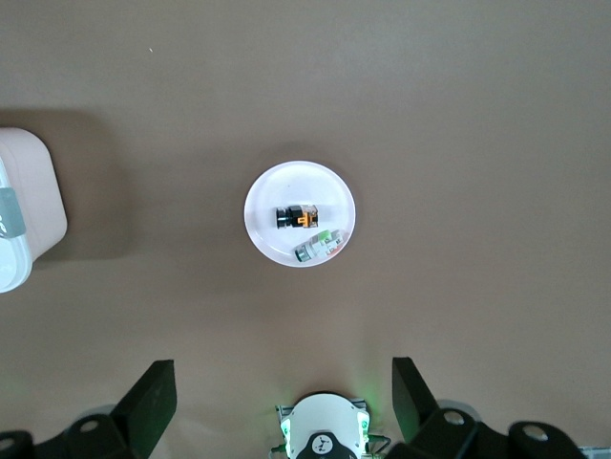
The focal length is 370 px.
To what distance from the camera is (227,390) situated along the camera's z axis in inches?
30.30

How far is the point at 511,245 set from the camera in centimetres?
65.0

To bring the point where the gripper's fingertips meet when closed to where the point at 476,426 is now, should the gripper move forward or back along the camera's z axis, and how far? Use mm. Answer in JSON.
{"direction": "back", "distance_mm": 63}

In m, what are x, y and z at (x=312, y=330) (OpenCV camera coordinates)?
(0.010, 0.192, 0.715)

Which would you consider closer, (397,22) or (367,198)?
(397,22)

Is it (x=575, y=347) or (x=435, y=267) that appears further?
(x=575, y=347)

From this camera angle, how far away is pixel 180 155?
596mm

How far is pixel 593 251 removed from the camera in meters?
0.65

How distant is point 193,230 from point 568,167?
63.7 centimetres

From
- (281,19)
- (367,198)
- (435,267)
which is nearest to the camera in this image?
(281,19)

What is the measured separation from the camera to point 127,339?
0.72m

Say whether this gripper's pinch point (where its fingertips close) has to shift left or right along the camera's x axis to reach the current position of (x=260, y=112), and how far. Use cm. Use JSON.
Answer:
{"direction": "left", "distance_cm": 6.3}

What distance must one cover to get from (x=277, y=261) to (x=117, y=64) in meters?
0.39

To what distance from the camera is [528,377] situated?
0.75 metres

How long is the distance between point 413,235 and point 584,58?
0.36 meters

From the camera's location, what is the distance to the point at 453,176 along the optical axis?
1.993 ft

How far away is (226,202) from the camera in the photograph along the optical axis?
24.59 inches

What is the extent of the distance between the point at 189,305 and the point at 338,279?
11.21 inches

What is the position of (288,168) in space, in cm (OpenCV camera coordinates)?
(-3.0, -10.0, 59.6)

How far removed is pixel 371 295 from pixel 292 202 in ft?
0.76

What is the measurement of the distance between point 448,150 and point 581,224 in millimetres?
280

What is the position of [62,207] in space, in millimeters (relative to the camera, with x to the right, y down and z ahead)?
(-408, -38, 609)

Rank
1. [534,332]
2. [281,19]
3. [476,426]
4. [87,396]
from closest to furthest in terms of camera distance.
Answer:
1. [476,426]
2. [281,19]
3. [534,332]
4. [87,396]

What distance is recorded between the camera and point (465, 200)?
0.62 m

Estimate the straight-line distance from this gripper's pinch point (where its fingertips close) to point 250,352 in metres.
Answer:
0.61

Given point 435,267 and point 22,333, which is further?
point 22,333

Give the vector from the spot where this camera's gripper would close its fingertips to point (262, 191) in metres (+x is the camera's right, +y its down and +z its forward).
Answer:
(-0.064, -0.124, 0.446)
